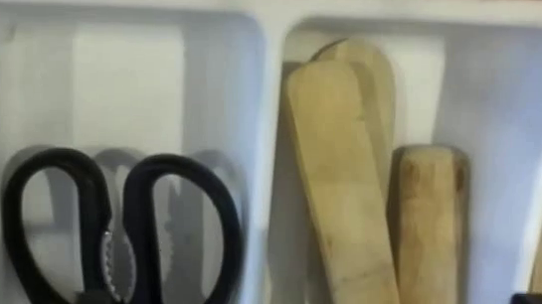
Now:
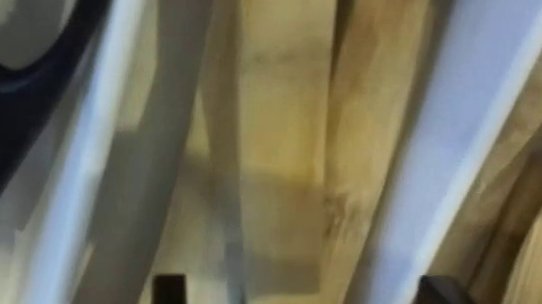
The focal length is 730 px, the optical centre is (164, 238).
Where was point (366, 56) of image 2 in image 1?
[418, 257]
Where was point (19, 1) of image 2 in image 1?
[172, 266]
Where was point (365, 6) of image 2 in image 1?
[409, 225]
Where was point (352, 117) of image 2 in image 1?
[419, 300]
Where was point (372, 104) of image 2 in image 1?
[431, 289]
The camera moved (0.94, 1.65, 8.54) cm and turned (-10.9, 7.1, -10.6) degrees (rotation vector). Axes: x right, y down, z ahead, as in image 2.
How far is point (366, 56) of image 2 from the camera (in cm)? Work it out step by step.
Same point in image 1: (418, 257)
Lens distortion: small
Corrected for the turn = (418, 257) rotated by (10.9, -7.1, 10.6) degrees = (327, 157)
Shift in y = 157 - 56 = 101 px
Pixels from centre = 157 - 238 = -81 px
Depth = (focal length * move down - pixels from centre * move ahead) / shift = (730 * 1.65 - (-81) * 8.54) / 101 = (1204.5 - (-691.74)) / 101 = 1896.24 / 101 = 18.8 cm
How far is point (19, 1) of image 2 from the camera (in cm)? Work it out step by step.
Same point in image 1: (172, 266)
Lens distortion: small
Corrected for the turn = (172, 266) rotated by (10.9, -7.1, 10.6) degrees = (89, 119)
Shift in y = 119 - 1 = 118 px
Pixels from centre = 119 - 238 = -119 px
Depth = (focal length * move down - pixels from centre * move ahead) / shift = (730 * 1.65 - (-119) * 8.54) / 118 = (1204.5 - (-1016.26)) / 118 = 2220.76 / 118 = 18.8 cm
